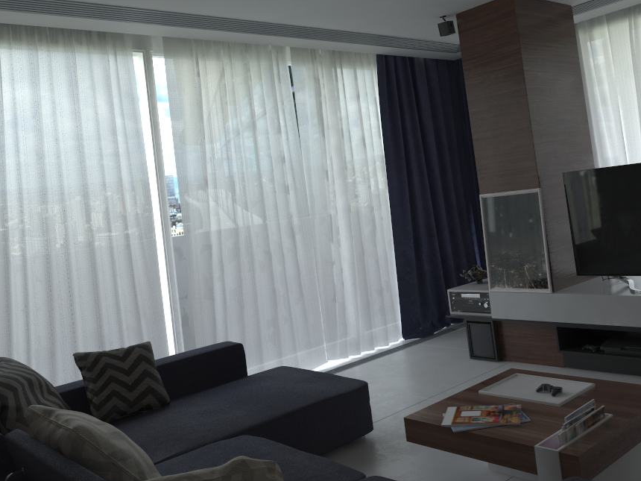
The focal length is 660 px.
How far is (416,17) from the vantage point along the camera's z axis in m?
4.67

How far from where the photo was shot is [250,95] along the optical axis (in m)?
4.90

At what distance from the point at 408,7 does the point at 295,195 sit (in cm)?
169

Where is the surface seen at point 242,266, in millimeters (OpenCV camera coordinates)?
(-567, 186, 4882)

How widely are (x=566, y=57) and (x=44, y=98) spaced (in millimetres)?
3632

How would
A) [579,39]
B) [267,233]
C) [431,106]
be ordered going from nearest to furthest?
[267,233]
[579,39]
[431,106]

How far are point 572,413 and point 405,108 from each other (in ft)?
13.0

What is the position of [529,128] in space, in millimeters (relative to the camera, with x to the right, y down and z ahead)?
(1420, -755, 4374)

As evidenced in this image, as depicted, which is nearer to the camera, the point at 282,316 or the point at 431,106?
the point at 282,316

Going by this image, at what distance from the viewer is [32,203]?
402cm

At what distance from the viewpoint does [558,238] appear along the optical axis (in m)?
4.50

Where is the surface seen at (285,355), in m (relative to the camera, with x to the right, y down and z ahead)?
(-0.26, 0.86, 5.11)

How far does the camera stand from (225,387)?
3833 mm

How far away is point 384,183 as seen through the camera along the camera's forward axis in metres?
5.81

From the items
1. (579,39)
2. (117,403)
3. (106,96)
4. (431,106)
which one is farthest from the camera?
(431,106)

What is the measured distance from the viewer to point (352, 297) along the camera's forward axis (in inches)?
217

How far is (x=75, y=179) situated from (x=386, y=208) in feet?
8.86

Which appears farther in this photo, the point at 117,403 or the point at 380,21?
the point at 380,21

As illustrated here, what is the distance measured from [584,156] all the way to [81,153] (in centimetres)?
352

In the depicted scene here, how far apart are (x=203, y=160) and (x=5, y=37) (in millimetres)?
1441

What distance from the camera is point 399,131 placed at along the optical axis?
5.90 metres

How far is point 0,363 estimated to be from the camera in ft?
10.4

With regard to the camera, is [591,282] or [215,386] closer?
[215,386]
